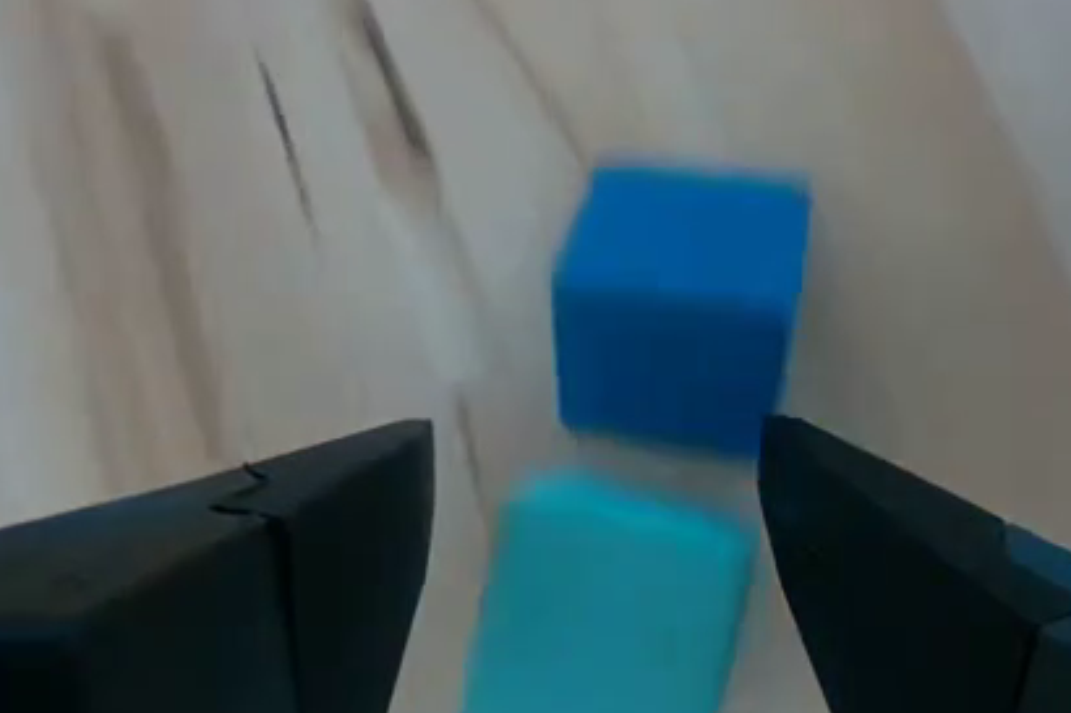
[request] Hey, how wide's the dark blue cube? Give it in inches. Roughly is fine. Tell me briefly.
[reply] It measures about 1 in.
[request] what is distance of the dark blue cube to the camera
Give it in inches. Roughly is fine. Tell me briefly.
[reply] Roughly 4 in from the viewpoint.
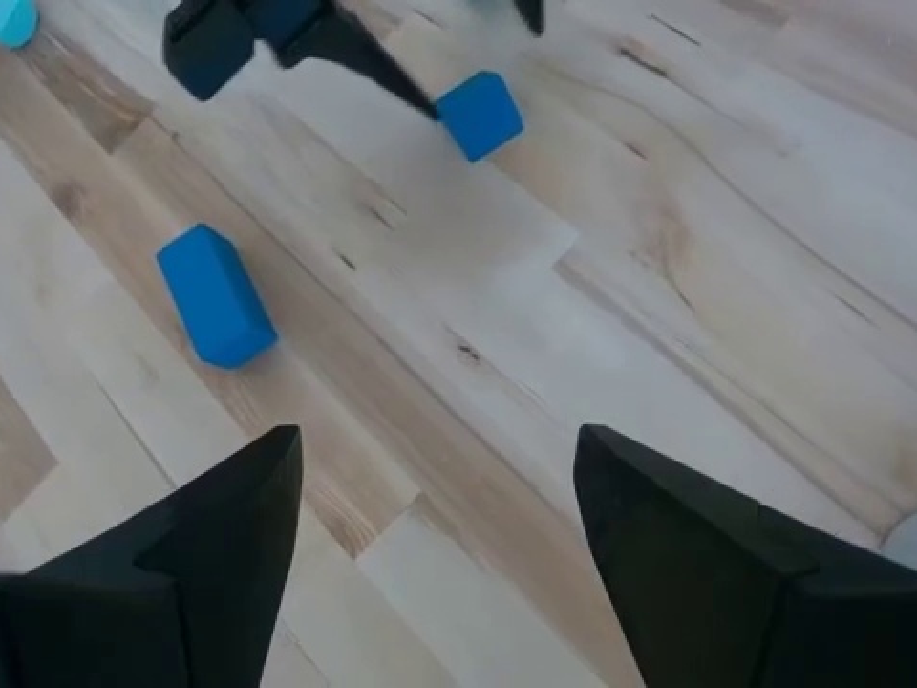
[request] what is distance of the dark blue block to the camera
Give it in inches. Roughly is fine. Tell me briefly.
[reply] Roughly 11 in from the viewpoint.
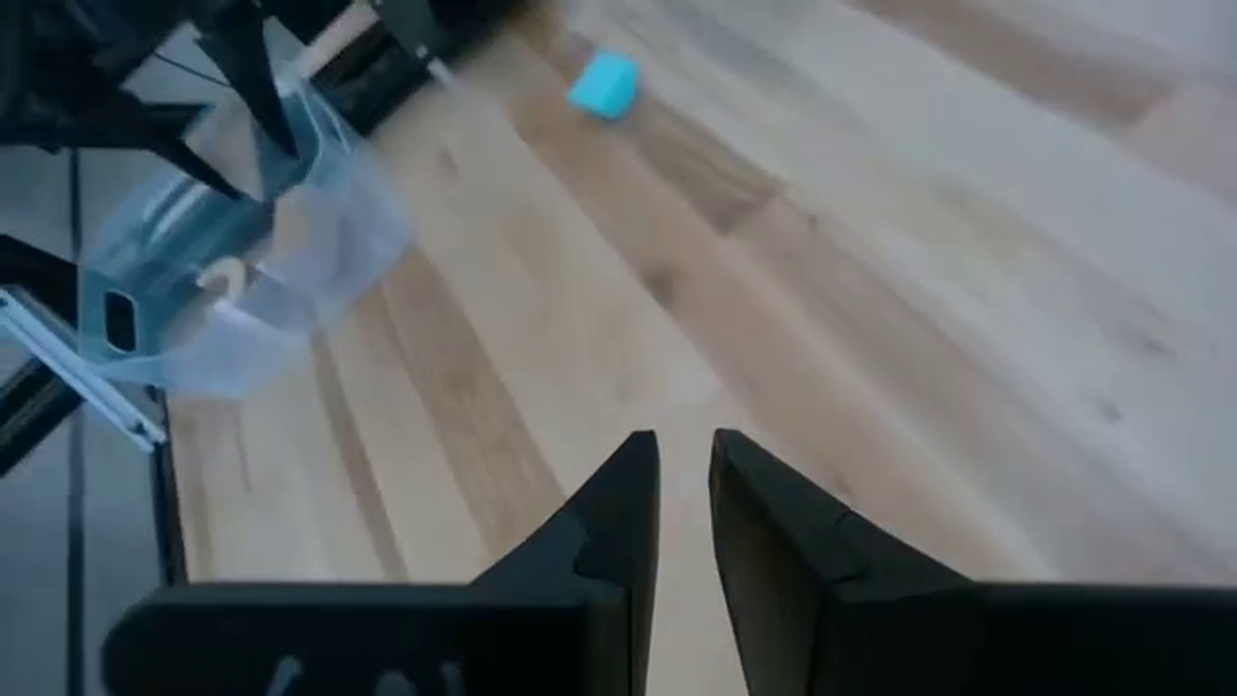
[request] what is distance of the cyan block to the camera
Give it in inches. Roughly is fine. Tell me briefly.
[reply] Roughly 14 in from the viewpoint.
